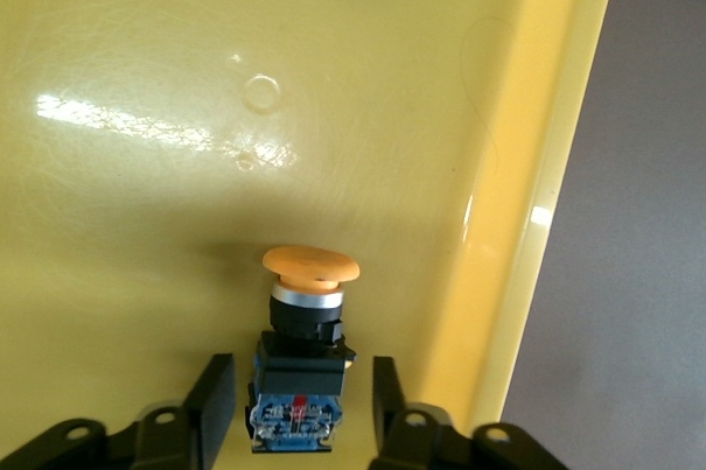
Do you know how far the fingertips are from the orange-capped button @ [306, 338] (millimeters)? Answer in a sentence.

Right now, the orange-capped button @ [306, 338] is 17 mm from the gripper tips.

